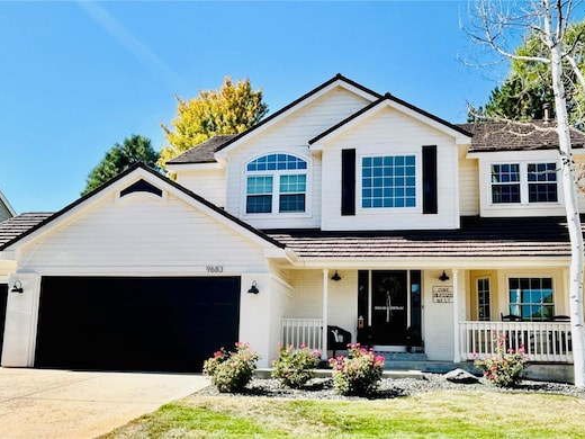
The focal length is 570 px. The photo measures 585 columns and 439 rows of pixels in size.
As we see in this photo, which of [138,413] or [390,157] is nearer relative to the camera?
[138,413]

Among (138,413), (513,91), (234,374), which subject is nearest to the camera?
(138,413)

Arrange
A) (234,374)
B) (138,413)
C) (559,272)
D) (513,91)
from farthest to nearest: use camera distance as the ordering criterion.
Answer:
(513,91) → (559,272) → (234,374) → (138,413)

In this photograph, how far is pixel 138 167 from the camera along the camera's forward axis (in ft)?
45.4

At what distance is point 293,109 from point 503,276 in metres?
7.46

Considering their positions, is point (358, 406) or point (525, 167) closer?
point (358, 406)

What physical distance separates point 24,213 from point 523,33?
614 inches

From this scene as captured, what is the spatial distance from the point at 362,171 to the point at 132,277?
661 centimetres

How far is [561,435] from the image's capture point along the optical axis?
23.6 feet

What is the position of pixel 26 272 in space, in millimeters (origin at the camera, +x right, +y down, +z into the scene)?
(-6515, 1309, 14054)

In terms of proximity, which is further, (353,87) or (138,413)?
(353,87)

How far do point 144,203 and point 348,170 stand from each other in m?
5.47

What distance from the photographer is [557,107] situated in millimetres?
12441

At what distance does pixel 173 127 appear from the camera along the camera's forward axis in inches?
1370

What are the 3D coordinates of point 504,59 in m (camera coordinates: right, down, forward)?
(5.08, -3.84, 13.53)

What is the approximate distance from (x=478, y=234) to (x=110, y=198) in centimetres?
919

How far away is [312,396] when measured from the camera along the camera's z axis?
31.6 feet

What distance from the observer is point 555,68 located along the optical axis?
1233cm

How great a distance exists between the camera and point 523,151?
1551 cm

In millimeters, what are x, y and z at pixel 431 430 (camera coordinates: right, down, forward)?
(1801, 2735, 7337)

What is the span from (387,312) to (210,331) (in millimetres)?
4704

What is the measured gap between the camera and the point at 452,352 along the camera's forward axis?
46.2 ft

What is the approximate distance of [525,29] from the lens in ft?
44.7
